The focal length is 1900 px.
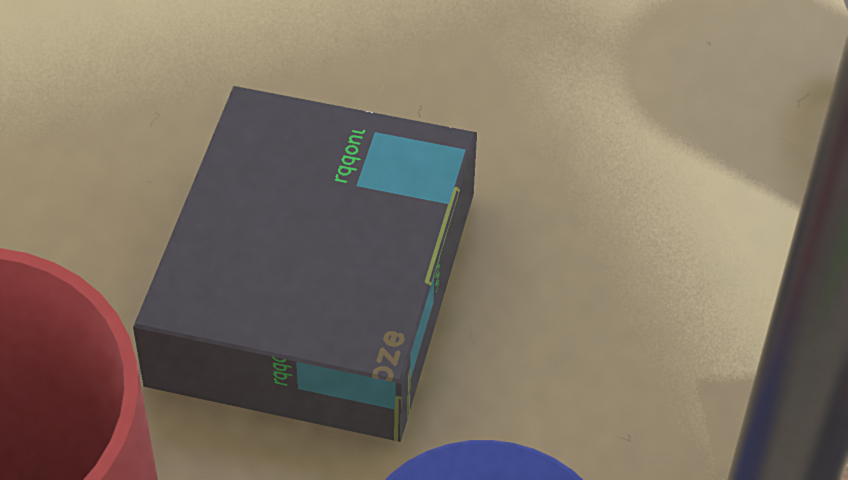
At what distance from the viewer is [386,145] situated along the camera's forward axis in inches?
21.97

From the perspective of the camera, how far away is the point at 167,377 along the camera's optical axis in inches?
20.98

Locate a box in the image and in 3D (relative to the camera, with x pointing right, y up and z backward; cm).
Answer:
(309, 263), at (-3.2, -0.7, -53.1)

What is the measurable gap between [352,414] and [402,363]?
0.025 m

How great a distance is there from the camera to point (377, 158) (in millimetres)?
555

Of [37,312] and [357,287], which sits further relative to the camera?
[357,287]

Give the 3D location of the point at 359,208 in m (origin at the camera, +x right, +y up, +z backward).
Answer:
(-0.018, 0.009, -0.543)

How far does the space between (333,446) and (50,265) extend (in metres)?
0.124

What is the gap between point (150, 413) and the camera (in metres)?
0.535

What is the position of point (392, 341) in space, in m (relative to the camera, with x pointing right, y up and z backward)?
(-0.009, -0.027, -0.515)

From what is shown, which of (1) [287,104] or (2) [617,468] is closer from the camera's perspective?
(2) [617,468]

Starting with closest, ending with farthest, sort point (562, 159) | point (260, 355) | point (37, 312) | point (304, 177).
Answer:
point (37, 312)
point (260, 355)
point (304, 177)
point (562, 159)

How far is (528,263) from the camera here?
0.570 m

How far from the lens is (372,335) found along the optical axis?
0.516 meters

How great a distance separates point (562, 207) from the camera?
58.4 cm

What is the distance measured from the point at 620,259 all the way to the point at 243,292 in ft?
0.391

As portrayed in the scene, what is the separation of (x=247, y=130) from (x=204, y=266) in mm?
51

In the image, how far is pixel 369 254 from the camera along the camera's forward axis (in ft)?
1.748
